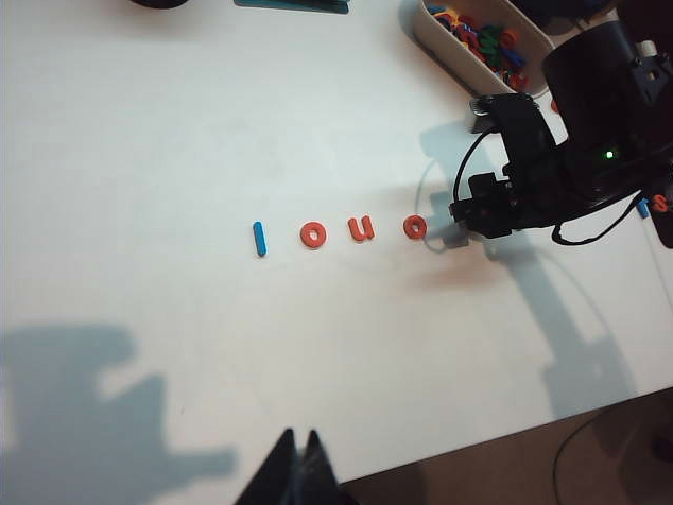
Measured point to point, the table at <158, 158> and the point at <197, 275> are 4 in apart.
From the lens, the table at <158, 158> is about 17 in away.
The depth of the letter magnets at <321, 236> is 18 in.
